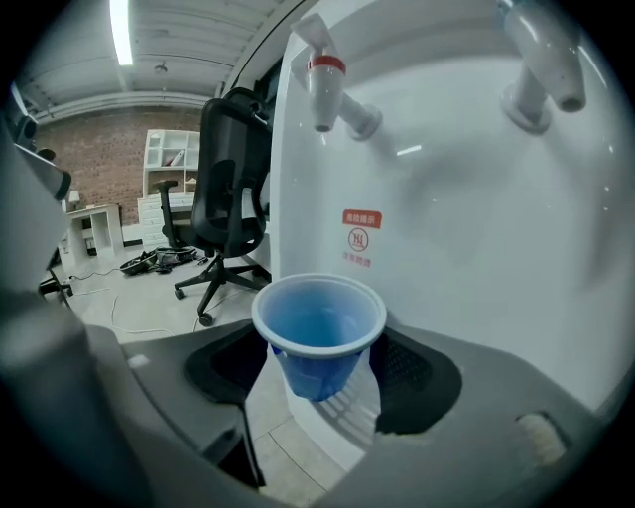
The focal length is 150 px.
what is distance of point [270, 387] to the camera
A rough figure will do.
Its depth is about 0.40 m.
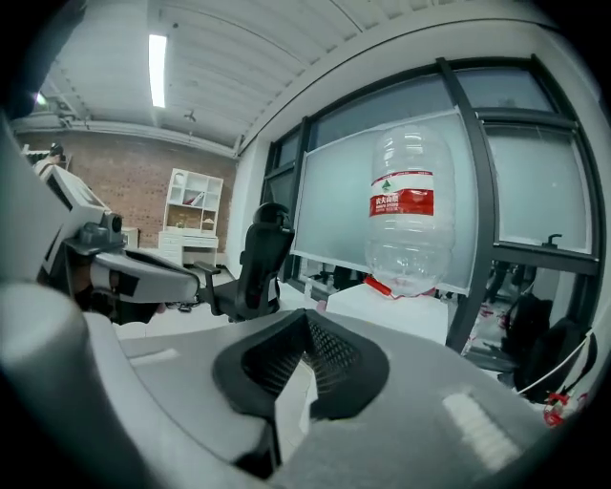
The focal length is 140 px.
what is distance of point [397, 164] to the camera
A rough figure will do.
Its depth is about 0.28 m.
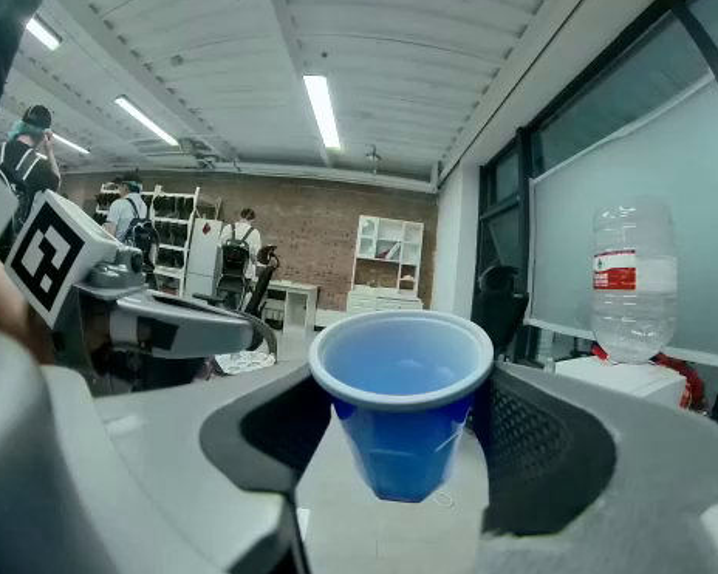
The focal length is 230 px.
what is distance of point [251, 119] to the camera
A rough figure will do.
Its depth is about 2.43 m.
